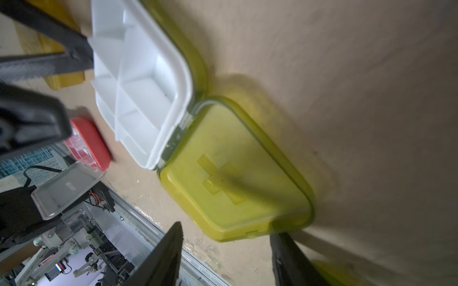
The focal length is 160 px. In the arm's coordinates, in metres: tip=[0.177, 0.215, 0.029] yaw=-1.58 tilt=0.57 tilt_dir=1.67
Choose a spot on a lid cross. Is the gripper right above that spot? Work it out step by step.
Lid cross: at (221, 182)
Where the gripper would land: (243, 208)
Gap right in the image ≈ -0.012 m
Gap up in the image ≈ 0.022 m
Image right, in the arm's axes = (cos(yaw), sin(yaw)) = (cos(-1.58), sin(-1.58)) = (-0.009, -1.000)
Image up, in the arm's axes = (-sin(yaw), cos(yaw)) = (1.000, -0.009)
Move = gap right · image right + gap up · image up = -0.012 · (-0.009, -1.000) + 0.022 · (1.000, -0.009) = (0.022, 0.012) m
Target = tip + move = (0.177, 0.215) + (0.022, 0.012) = (0.199, 0.227) m
Length of the move = √(0.022² + 0.012²) = 0.025 m
Lined up (within 0.02 m)? 0.025 ≥ 0.02, so no
